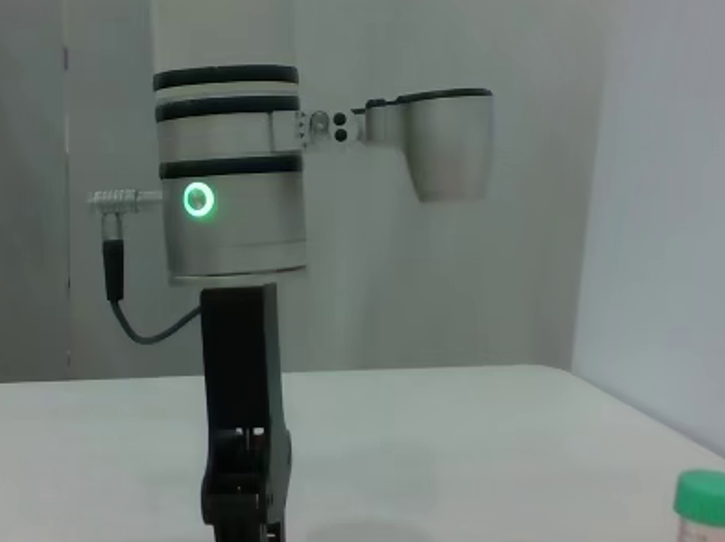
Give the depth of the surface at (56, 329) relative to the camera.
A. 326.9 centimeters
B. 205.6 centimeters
B
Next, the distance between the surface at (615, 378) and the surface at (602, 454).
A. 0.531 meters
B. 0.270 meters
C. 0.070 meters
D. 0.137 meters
D
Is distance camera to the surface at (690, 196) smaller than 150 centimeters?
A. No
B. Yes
B
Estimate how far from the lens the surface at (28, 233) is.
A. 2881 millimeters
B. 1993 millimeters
B
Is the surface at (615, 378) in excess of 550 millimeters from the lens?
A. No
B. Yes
B
